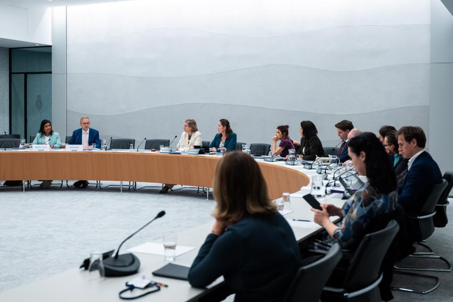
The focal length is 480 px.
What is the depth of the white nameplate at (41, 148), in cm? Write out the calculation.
Endpoints: (31, 147), (49, 148)
True span ≈ 31.8 cm
Span in the image = √((49 − 31)² + (148 − 147)²) = 18 px
Distance = focal length × true span / span in the image = 480 × 31.8 / 18 = 848.0 cm
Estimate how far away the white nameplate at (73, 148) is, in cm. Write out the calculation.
Endpoints: (65, 147), (82, 148)
True span ≈ 29.5 cm
Span in the image = √((82 − 65)² + (148 − 147)²) = 17 px
Distance = focal length × true span / span in the image = 480 × 29.5 / 17 = 832.9 cm
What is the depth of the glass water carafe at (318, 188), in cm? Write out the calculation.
Endpoints: (320, 174), (321, 203)
True span ≈ 22.2 cm
Span in the image = √((321 − 320)² + (203 − 174)²) = 29 px
Distance = focal length × true span / span in the image = 480 × 22.2 / 29 = 367.4 cm
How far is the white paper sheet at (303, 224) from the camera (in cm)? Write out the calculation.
Endpoints: (288, 222), (319, 226)
True span ≈ 19.1 cm
Span in the image = √((319 − 288)² + (226 − 222)²) = 31 px
Distance = focal length × true span / span in the image = 480 × 19.1 / 31 = 295.7 cm
